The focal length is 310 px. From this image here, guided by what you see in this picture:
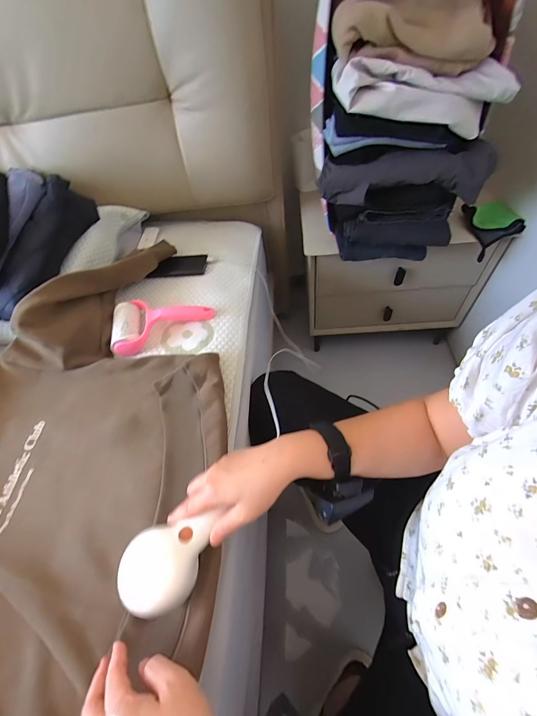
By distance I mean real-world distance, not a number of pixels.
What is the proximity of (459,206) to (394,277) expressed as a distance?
206mm

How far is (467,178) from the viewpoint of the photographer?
0.535 meters

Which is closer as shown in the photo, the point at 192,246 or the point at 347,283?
the point at 192,246

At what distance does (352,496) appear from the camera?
34.5cm

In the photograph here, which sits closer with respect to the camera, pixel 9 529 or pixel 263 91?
pixel 9 529

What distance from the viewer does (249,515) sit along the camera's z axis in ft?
1.058

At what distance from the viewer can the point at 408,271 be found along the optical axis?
0.808 m

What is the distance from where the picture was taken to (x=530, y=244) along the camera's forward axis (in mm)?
716

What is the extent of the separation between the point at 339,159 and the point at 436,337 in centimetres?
74.8

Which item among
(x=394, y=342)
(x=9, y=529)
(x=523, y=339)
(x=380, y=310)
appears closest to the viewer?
(x=523, y=339)

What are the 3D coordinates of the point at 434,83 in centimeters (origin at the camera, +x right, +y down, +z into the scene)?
(25.5, -42.2, 46.9)

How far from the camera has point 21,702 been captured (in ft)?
1.043

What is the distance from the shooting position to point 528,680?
17.6 centimetres

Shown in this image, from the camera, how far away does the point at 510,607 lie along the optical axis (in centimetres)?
19.3

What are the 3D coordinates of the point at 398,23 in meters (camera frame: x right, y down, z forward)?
(0.195, -0.501, 0.457)

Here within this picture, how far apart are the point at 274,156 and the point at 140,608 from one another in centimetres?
98.8

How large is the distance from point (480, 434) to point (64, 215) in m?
0.803

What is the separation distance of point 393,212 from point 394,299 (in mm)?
316

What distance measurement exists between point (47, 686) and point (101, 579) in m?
0.098

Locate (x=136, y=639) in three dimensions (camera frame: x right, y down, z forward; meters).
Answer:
(-0.142, 0.303, 0.329)

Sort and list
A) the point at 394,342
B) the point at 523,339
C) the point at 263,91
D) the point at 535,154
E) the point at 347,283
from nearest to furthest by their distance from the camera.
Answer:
the point at 523,339 → the point at 535,154 → the point at 263,91 → the point at 347,283 → the point at 394,342

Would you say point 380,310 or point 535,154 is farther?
point 380,310

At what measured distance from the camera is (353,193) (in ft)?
1.944
